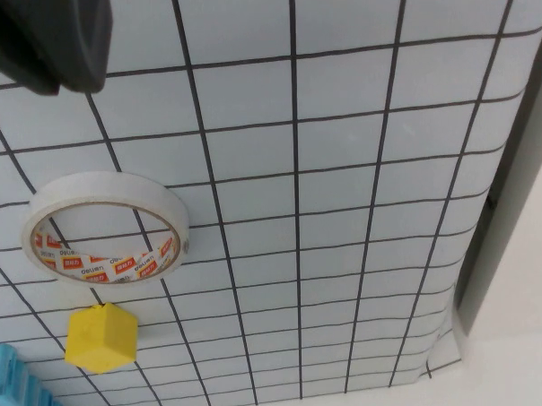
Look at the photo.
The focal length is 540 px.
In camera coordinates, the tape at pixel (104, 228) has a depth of 0.350m.
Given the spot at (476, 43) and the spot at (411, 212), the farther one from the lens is the spot at (411, 212).
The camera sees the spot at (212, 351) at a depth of 0.515m.
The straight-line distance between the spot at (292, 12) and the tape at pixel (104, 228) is 0.187m.
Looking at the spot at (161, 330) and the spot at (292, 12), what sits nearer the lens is the spot at (292, 12).
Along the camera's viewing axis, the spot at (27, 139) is 0.284m out.
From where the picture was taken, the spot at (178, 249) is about 0.346m away.
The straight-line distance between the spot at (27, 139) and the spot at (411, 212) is 0.243m.
